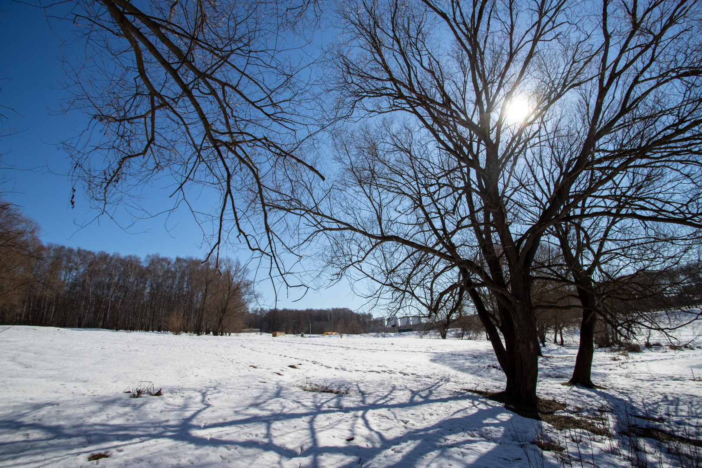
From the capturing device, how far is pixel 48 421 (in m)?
3.73

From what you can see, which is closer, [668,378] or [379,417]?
[379,417]

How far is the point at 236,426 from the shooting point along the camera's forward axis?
4.16m

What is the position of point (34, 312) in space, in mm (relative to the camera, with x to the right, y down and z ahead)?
(-46034, 11375, 43250)

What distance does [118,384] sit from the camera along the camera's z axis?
5.77 metres

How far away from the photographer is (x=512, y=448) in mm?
4137

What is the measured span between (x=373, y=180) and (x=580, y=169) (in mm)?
3858

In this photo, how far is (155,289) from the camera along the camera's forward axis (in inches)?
1882

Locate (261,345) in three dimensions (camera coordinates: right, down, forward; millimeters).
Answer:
(-5026, 6242, 16703)

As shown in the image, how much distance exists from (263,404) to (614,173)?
735cm

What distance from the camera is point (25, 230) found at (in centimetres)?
313

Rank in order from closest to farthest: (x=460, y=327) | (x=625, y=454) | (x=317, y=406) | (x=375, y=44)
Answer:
(x=625, y=454), (x=317, y=406), (x=375, y=44), (x=460, y=327)

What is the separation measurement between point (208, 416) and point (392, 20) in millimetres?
8114

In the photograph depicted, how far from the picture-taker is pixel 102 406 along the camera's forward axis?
442 centimetres

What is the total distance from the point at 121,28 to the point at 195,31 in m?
0.49

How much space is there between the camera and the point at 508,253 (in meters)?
6.59

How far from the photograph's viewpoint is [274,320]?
2625 mm

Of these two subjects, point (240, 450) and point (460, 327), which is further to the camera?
point (460, 327)

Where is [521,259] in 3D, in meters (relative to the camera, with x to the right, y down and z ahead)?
(3.76, 0.57, 6.57)

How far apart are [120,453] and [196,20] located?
422cm

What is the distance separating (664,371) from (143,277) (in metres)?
59.2

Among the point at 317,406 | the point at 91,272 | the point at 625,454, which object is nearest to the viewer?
the point at 625,454

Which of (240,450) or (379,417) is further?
(379,417)
